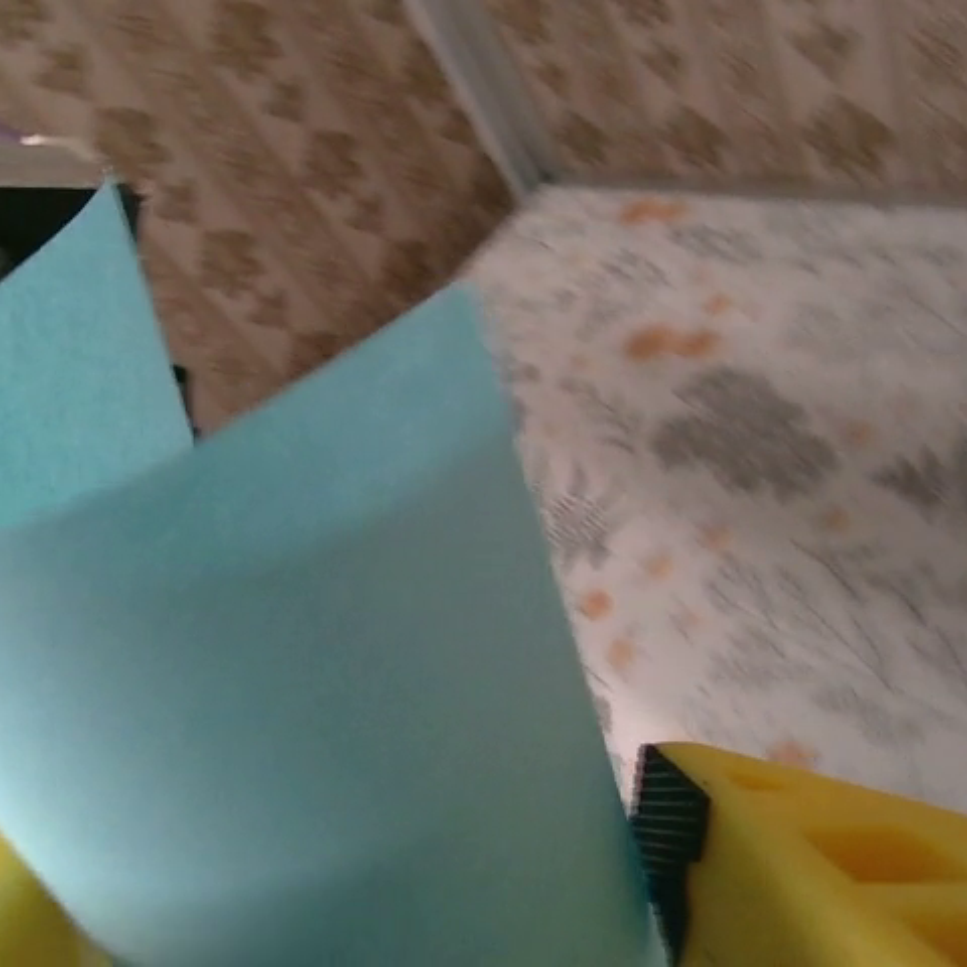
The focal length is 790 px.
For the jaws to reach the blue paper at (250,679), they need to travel 1 cm to the left, 4 cm up and 3 cm back.
